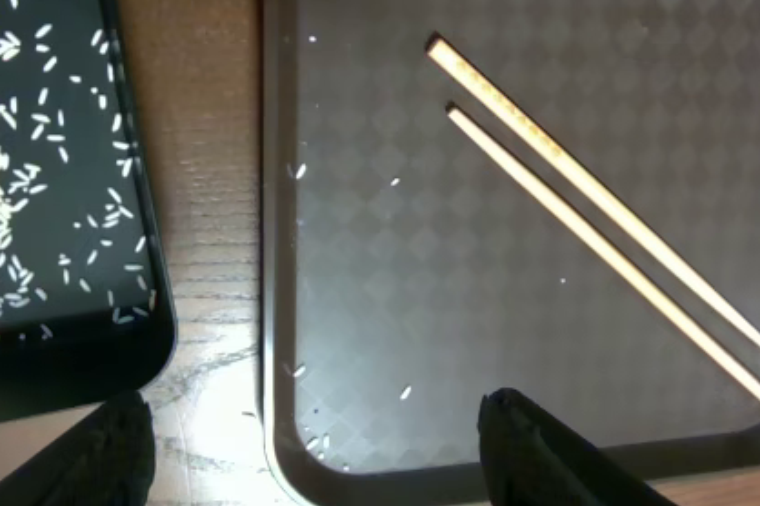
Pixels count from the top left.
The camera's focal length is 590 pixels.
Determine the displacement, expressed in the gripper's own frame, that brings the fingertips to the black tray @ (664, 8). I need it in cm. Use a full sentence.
Measured from the fingertips in the end effector's frame, the black tray @ (664, 8) lies 15.4 cm right, 4.0 cm up and 19.9 cm forward.

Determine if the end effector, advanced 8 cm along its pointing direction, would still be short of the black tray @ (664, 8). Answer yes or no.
yes

